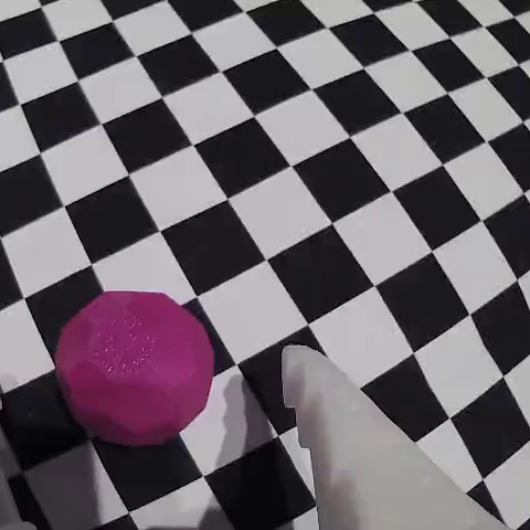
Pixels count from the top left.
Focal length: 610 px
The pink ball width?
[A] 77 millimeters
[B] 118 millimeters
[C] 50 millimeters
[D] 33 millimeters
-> [D]
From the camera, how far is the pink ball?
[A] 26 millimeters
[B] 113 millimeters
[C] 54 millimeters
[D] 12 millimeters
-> [B]
